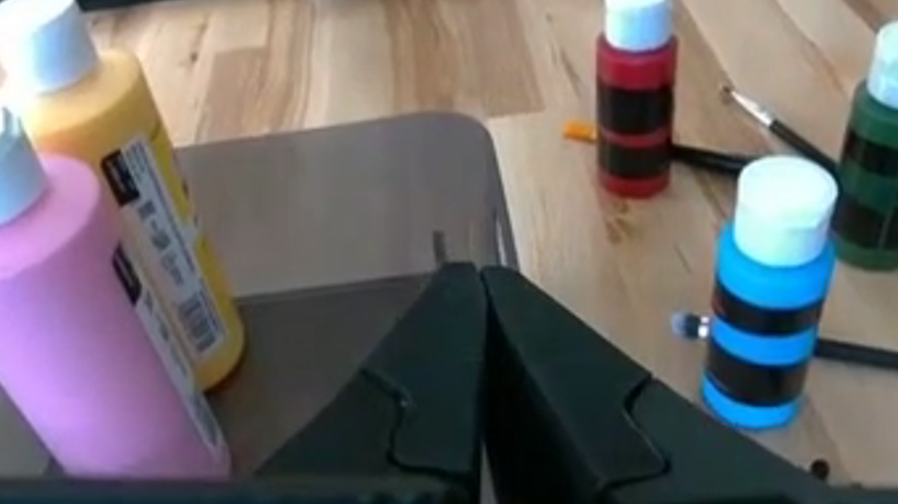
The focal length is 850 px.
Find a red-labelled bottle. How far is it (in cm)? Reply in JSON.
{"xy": [636, 43], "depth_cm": 35.0}
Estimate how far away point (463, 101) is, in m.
0.478
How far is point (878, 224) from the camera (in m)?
0.329
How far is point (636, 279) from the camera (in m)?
0.358
